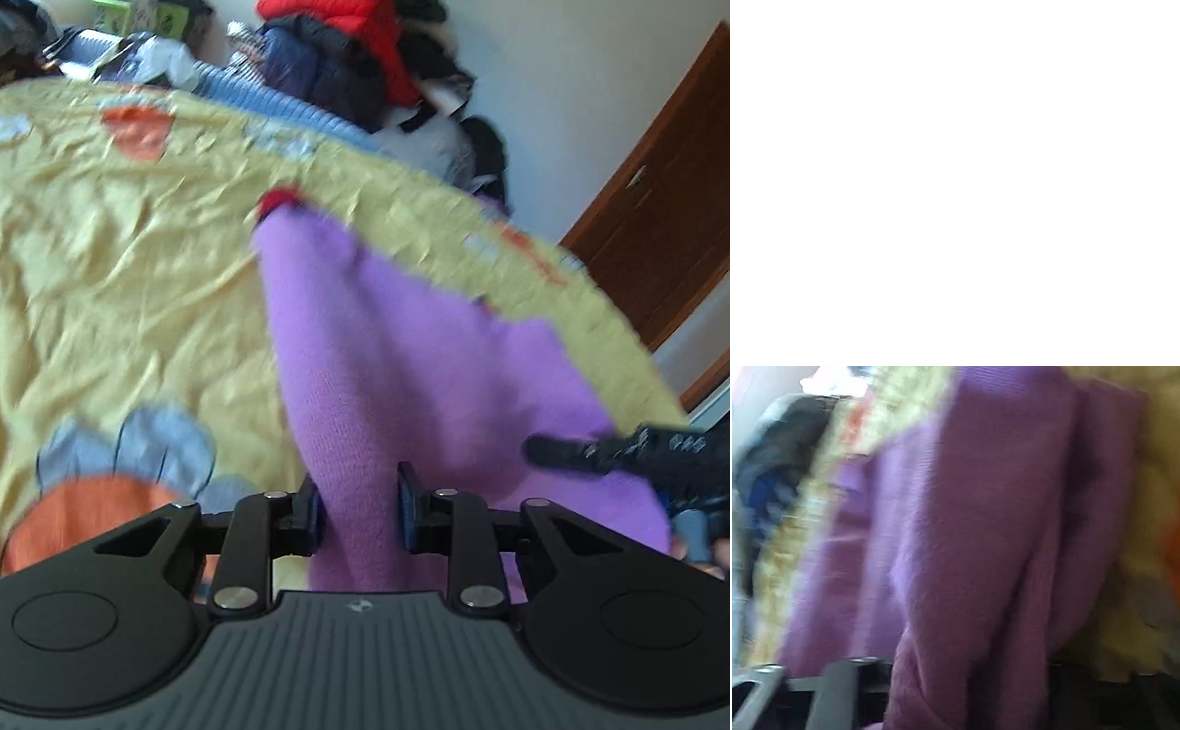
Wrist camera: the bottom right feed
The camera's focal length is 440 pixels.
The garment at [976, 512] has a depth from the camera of 4.0 in.
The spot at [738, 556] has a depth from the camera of 44.9 in.
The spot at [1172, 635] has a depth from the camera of 4.3 in.
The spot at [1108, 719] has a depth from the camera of 3.2 in.
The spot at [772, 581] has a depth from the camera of 27.3 in.
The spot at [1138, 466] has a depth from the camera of 5.5 in.
